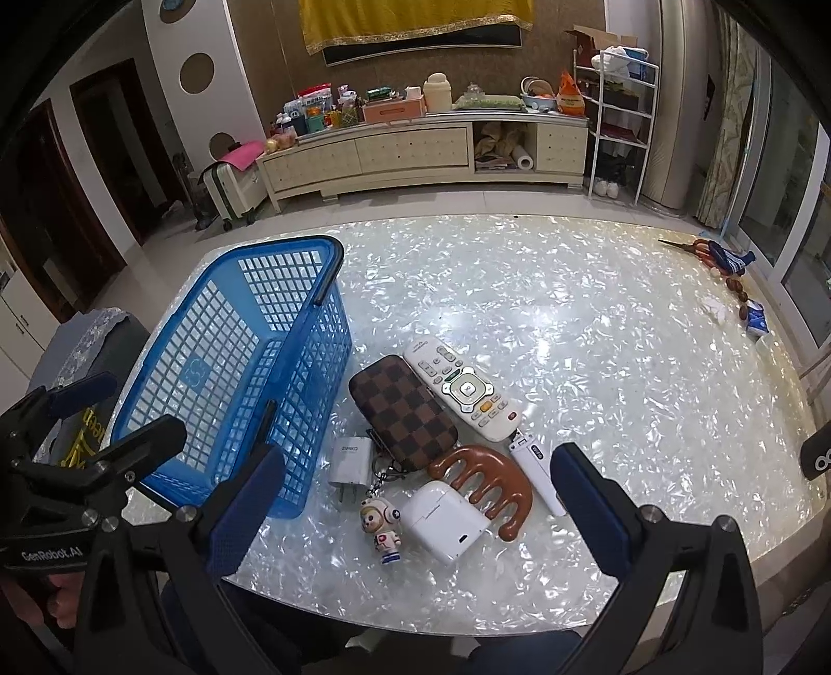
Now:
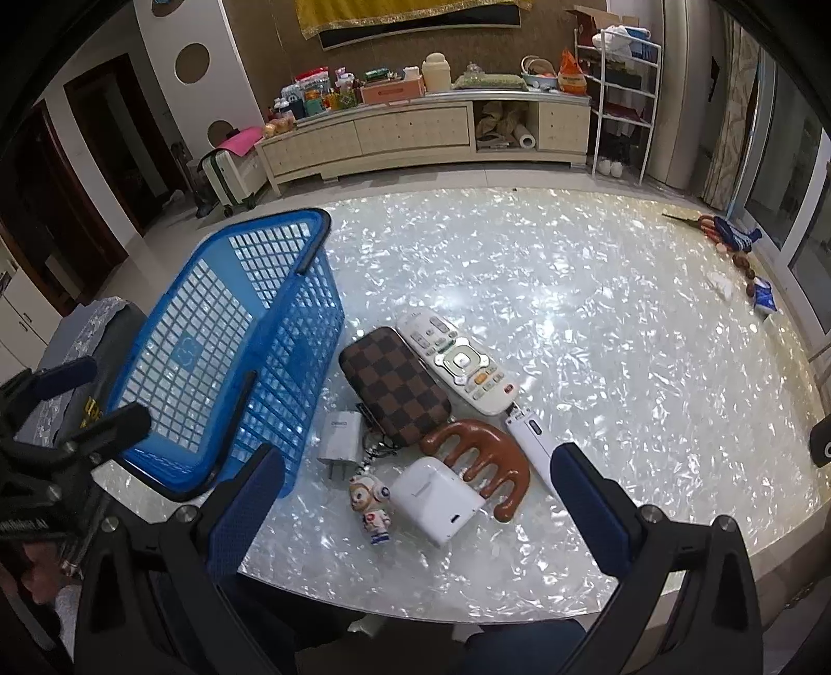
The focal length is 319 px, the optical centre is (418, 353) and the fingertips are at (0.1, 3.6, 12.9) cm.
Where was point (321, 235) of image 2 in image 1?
[335, 266]
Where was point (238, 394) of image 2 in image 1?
[259, 423]
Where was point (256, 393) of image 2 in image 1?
[275, 421]
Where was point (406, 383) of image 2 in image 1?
[415, 411]
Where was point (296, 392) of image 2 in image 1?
[308, 417]
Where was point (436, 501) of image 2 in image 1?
[444, 522]
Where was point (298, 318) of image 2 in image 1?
[312, 346]
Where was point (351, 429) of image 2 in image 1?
[361, 454]
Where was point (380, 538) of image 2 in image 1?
[391, 557]
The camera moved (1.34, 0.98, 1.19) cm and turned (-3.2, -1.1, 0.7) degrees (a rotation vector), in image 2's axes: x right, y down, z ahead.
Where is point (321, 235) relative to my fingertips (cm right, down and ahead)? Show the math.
Match in image 1: (335, 266)
Lens distortion: too large to triangulate
Depth by eye ≈ 24.2 cm
Right of the camera ≈ -8.0 cm
Down from the camera ≈ -9.7 cm
From the fingertips = (right, down, depth) - fingertips = (-8.0, -9.7, 24.2) - (0.1, 3.6, 12.9) = (-8.1, -13.3, 11.3) cm
Is that point where the fingertips would close? no
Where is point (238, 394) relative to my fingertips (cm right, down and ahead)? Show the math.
Match in image 1: (259, 423)
Lens distortion: too large to triangulate
Depth by eye ≈ 16.4 cm
Right of the camera ≈ -10.5 cm
Down from the camera ≈ 2.4 cm
From the fingertips = (right, down, depth) - fingertips = (-10.5, 2.4, 16.4) - (0.1, 3.6, 12.9) = (-10.6, -1.2, 3.5) cm
Is that point where the fingertips would close? no
